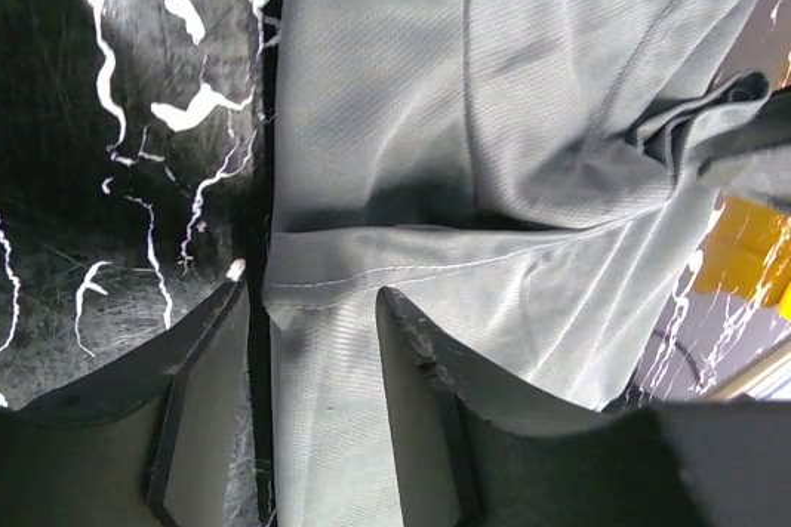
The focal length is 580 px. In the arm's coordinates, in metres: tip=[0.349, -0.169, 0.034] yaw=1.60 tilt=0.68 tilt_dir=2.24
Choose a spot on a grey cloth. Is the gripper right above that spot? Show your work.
Grey cloth: pixel (505, 34)
Going straight down, the gripper lands at: (293, 283)
Offset right in the picture ≈ 0.071 m
Offset up in the picture ≈ 0.059 m
Picture right, in the arm's axes = (cos(yaw), sin(yaw)) = (cos(1.60), sin(1.60)) = (-0.029, 1.000)
Picture up, in the arm's axes = (-sin(yaw), cos(yaw)) = (-1.000, -0.029)
Move = offset right × picture right + offset up × picture up = 0.071 × (-0.029, 1.000) + 0.059 × (-1.000, -0.029) = (-0.061, 0.069) m
New position = tip + move = (0.349, -0.169) + (-0.061, 0.069) = (0.288, -0.100) m
Length of the move = √((-0.061)² + 0.069²) = 0.092 m
Lined up (within 0.02 m)? 0.092 ≥ 0.02, so no
